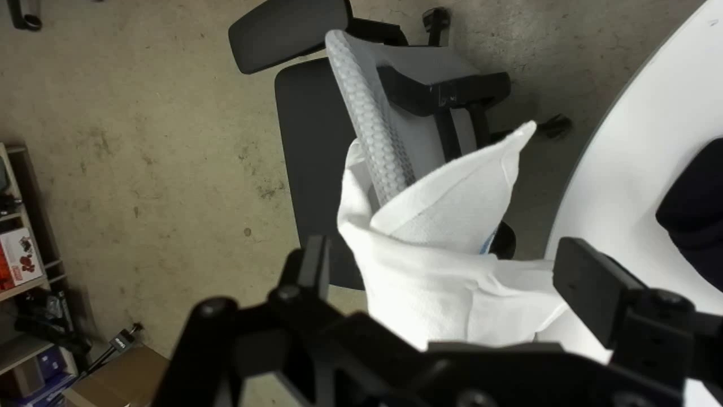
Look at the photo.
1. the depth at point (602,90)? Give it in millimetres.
1019 mm
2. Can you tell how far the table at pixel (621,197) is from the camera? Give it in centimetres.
40.6 cm
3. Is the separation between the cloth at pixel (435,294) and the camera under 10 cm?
No
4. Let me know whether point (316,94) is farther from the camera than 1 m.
No
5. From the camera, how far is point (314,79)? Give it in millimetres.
865 mm
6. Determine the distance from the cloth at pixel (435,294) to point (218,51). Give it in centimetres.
141.4 cm
